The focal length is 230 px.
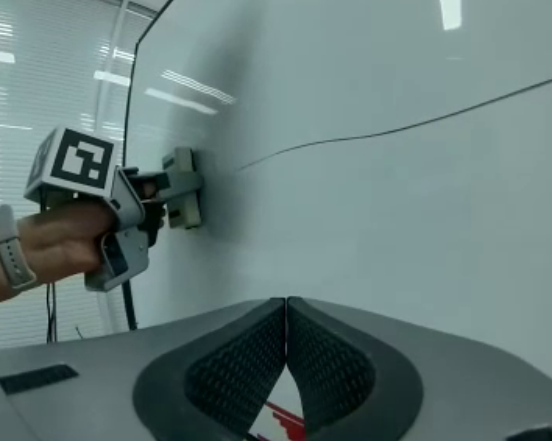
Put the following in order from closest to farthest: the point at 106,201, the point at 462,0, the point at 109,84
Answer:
the point at 462,0
the point at 106,201
the point at 109,84

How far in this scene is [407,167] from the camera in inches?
5.93

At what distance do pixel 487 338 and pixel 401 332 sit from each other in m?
0.120

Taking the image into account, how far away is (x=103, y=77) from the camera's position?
0.918m

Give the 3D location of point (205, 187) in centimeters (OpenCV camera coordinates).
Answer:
(-9.7, -4.3, 31.4)

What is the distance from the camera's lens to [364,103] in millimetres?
165

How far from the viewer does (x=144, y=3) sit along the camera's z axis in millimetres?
925

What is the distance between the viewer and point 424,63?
12.8 cm

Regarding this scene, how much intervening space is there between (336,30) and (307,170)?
0.449 feet

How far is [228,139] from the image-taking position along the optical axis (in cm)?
27.6

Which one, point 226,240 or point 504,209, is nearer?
point 504,209

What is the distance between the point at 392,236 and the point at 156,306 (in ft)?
1.578

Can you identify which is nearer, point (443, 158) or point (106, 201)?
point (443, 158)

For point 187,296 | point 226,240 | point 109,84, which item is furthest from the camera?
point 109,84

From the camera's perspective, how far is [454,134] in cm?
12.6

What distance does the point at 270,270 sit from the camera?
24.6cm

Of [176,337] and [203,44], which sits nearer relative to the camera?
[176,337]

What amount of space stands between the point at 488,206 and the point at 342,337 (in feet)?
0.428

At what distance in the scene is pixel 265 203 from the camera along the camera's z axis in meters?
0.243

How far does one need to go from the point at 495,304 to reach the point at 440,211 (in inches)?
3.00

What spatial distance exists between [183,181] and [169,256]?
176 mm

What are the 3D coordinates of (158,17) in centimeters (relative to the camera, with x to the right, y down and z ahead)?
(-33.2, -52.2, 45.5)

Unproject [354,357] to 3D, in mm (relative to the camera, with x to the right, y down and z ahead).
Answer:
(24, 44, 69)
